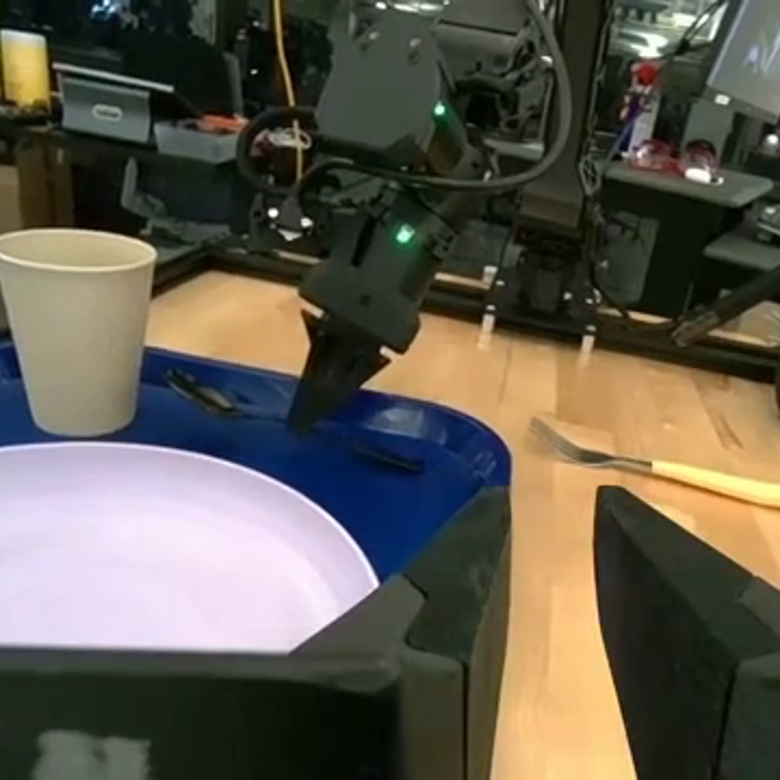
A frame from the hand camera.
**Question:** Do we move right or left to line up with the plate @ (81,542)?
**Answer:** left

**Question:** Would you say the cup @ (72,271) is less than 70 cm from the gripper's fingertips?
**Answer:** yes

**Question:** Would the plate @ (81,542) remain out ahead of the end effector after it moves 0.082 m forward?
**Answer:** yes

